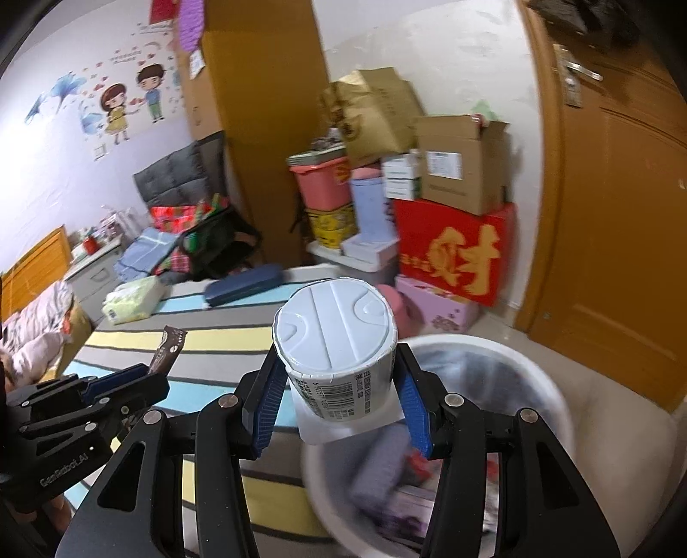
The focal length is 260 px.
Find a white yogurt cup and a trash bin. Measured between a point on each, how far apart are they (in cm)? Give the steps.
White yogurt cup: at (335, 336), depth ≈ 9.1 cm
Trash bin: at (492, 374), depth ≈ 24.1 cm
Difference in the image plane ≈ 18.8 cm
Depth difference = 24.1 - 9.1 = 15.0 cm
Straight-line distance = √(difference in the image plane² + depth difference²) = √(18.8² + 15.0²) = 24.1 cm
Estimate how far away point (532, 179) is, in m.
0.57
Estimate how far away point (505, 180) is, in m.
0.65
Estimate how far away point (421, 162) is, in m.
0.70
